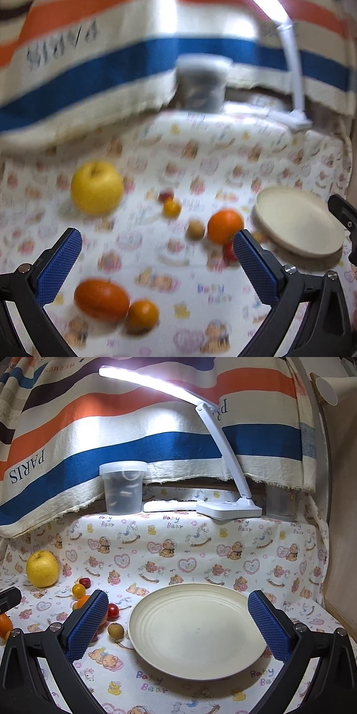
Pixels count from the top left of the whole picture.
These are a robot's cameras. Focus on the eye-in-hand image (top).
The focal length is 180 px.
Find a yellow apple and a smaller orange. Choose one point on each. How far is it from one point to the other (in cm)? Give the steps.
Yellow apple: pixel (97, 187), depth ≈ 24.5 cm
Smaller orange: pixel (142, 314), depth ≈ 12.0 cm
Offset across the image ≈ 12.4 cm
Depth offset = 24.5 - 12.0 = 12.5 cm
Straight-line distance = √(offset across the image² + depth offset²) = √(12.4² + 12.5²) = 17.6 cm
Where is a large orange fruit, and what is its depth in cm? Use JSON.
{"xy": [101, 300], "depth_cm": 11.5}
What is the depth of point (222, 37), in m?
0.264
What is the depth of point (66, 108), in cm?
23.5
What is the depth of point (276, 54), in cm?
28.8
